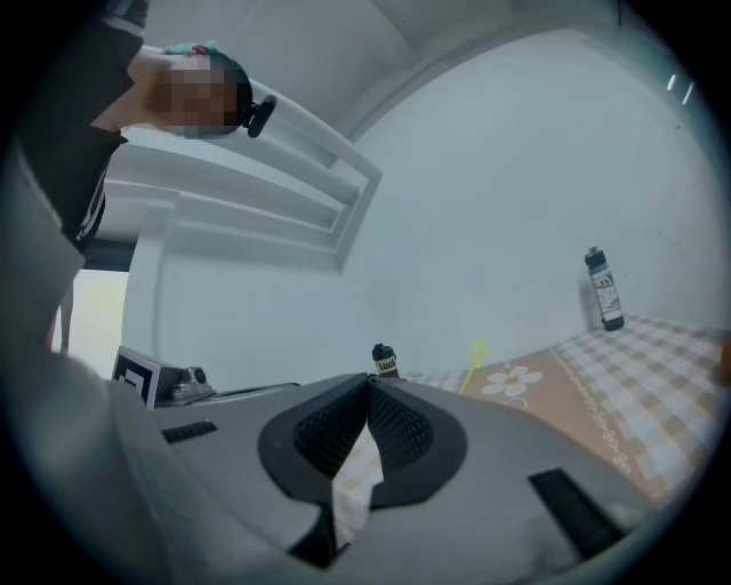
Prompt: please estimate depth for the spot at pixel x=350, y=245
Round it.
Response: Close to 1.10 m.

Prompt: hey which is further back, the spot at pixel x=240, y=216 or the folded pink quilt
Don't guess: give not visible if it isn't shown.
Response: not visible

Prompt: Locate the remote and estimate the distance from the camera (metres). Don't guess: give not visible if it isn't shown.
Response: not visible

Prompt: Is a yellow star stick visible?
Response: yes

